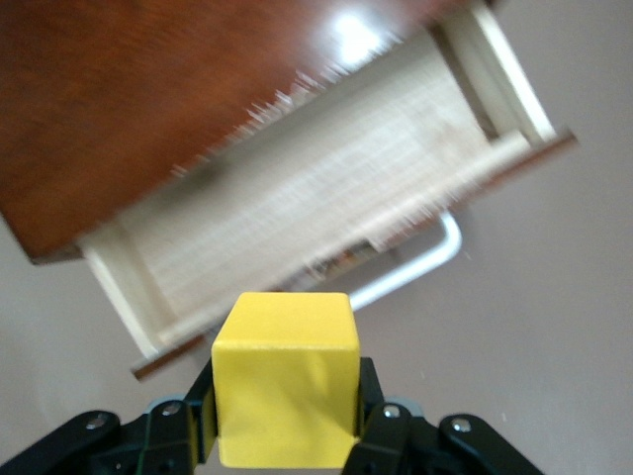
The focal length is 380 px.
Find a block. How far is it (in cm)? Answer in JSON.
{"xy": [287, 348], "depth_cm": 13.4}
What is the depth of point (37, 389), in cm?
46.3
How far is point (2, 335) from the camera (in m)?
0.462
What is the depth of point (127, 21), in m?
0.224
